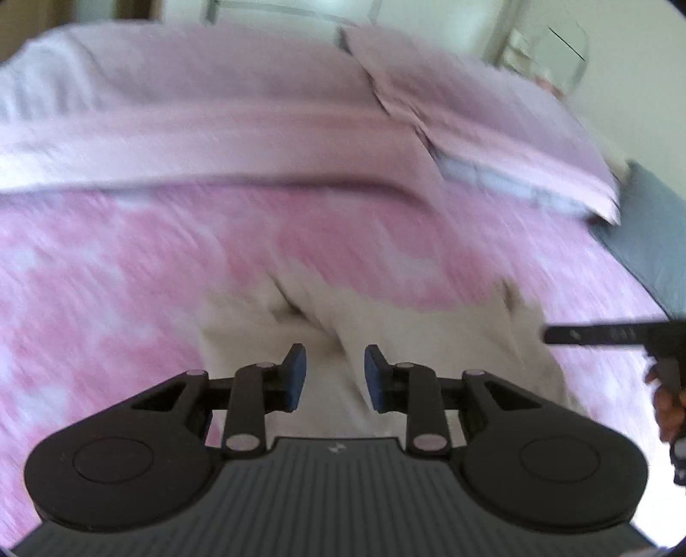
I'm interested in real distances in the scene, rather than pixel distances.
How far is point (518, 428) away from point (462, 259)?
1.128ft

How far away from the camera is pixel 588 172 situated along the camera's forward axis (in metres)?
0.549

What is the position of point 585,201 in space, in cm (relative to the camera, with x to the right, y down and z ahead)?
(60.6, -19.7, 59.6)

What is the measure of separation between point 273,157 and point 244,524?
1.169 feet

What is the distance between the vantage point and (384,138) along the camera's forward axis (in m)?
0.368

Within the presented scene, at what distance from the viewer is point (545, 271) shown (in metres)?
0.430

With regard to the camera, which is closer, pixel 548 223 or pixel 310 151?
pixel 310 151

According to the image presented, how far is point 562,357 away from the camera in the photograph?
30.9 centimetres

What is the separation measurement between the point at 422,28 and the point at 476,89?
5.191 feet

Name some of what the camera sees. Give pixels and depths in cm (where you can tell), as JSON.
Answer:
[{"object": "cream garment", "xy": [429, 326]}, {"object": "pink blanket", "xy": [107, 266], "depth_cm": 23.4}]

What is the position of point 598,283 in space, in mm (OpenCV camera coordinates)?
(513, 3, 478)

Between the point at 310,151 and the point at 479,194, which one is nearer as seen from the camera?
the point at 310,151

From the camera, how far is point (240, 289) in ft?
0.856

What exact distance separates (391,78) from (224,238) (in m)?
0.315

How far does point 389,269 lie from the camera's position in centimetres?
32.9

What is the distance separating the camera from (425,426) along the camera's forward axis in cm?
6.7

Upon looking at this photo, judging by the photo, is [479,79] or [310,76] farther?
[479,79]

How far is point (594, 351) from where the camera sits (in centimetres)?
33.6
